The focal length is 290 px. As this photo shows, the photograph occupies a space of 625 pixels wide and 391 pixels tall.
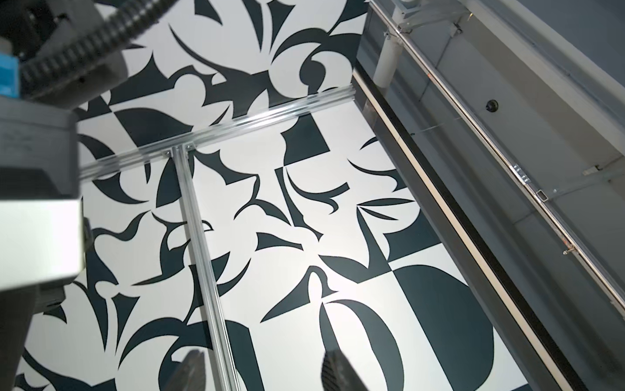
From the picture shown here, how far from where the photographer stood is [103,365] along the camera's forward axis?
0.54 m

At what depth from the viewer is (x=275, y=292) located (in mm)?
641

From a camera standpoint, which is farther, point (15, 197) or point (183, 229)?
point (183, 229)

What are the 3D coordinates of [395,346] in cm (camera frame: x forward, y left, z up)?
(61.6, -16.0, -28.3)

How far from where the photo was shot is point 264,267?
2.181ft

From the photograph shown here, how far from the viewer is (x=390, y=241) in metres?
0.72

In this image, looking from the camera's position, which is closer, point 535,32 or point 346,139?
point 346,139

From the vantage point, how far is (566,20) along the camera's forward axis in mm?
1843

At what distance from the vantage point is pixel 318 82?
848 mm

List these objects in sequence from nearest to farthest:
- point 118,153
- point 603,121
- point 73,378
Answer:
point 73,378
point 118,153
point 603,121

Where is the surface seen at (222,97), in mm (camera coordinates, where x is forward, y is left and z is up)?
(741, 242, 242)

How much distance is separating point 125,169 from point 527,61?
223.6cm

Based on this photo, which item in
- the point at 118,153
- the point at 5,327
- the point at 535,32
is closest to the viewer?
the point at 5,327

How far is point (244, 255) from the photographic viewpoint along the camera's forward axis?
2.209 ft

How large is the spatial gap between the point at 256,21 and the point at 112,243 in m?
0.60

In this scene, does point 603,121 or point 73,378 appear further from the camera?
point 603,121

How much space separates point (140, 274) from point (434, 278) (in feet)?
2.18

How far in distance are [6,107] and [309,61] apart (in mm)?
782

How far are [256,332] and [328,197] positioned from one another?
343 mm

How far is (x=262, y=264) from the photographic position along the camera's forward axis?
66.7 centimetres

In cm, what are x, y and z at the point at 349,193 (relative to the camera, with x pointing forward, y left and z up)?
(76.9, -8.6, 0.5)

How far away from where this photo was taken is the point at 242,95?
30.17 inches

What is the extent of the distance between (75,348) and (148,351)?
158mm
